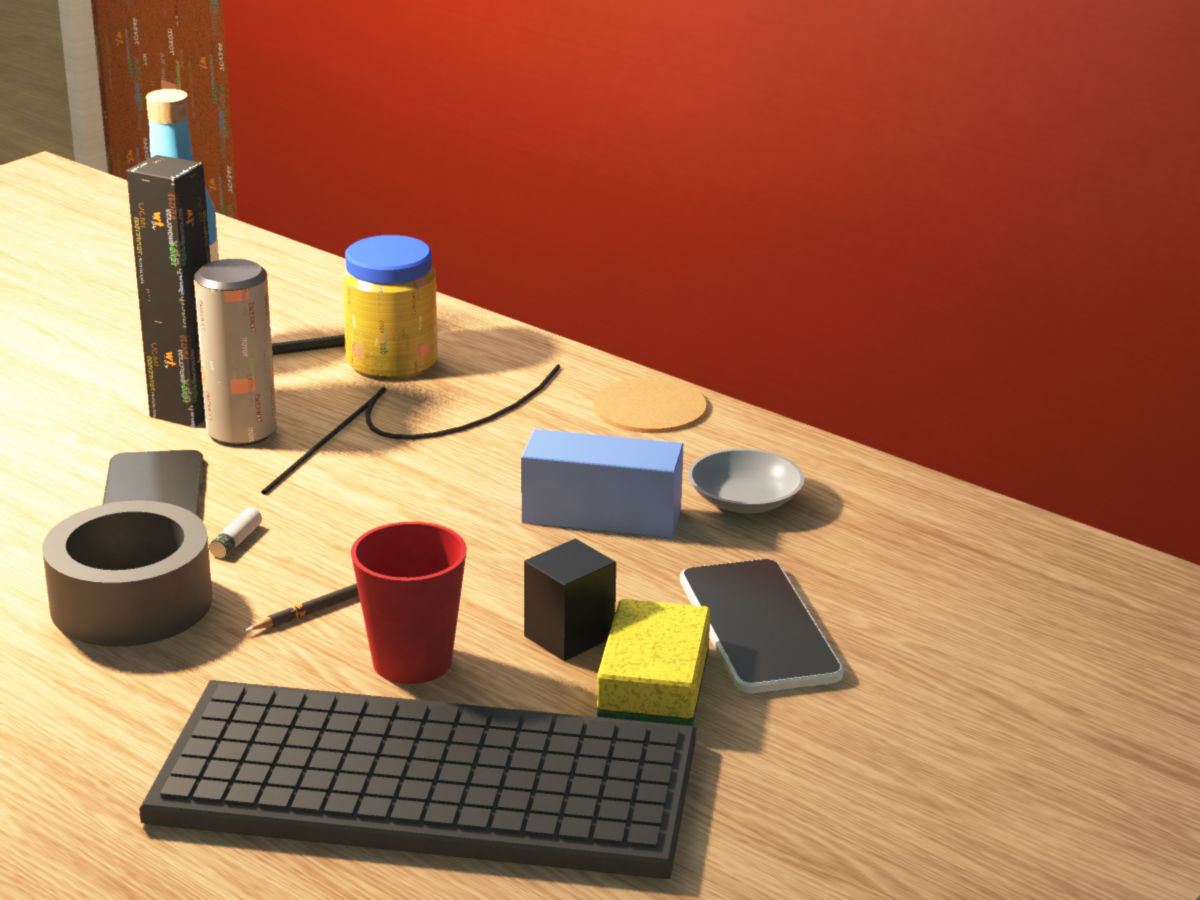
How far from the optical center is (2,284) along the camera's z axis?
187.9cm

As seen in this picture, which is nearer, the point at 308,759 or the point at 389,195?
the point at 308,759

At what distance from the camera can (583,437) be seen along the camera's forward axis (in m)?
1.523

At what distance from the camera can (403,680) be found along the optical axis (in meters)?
1.340

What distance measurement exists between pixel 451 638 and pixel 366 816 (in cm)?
17.2

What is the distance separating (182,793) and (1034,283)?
0.898 m

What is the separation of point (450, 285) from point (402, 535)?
3.023 feet

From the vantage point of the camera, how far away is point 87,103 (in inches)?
135.35

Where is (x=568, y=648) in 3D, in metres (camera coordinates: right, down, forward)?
(-0.020, 0.126, 1.364)

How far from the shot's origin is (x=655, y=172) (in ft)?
6.605

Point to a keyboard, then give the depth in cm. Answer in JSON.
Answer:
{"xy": [428, 778], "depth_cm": 122.7}

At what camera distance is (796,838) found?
3.973ft

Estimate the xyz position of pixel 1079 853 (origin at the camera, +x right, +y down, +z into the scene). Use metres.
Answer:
(0.269, 0.226, 1.203)

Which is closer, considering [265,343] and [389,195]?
[265,343]

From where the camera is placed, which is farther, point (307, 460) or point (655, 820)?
point (307, 460)

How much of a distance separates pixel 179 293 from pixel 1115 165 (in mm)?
738

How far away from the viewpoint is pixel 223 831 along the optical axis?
1.206m

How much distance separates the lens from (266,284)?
157.7 cm
